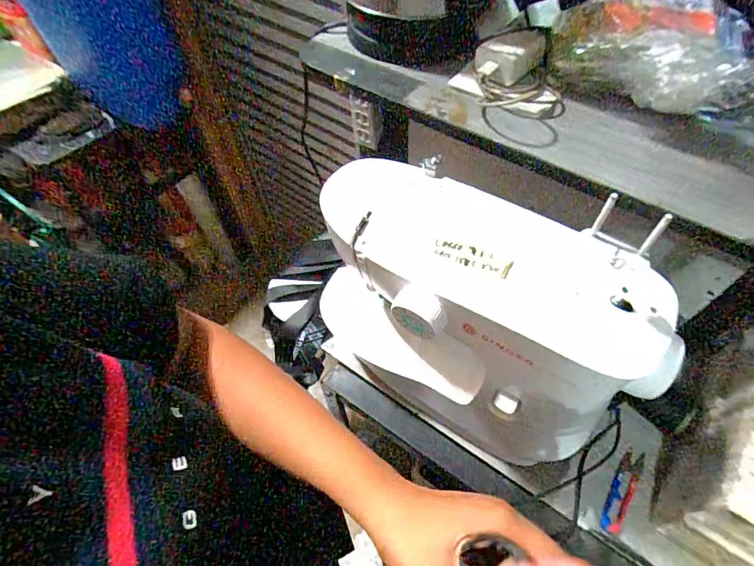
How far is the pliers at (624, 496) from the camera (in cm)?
50.4
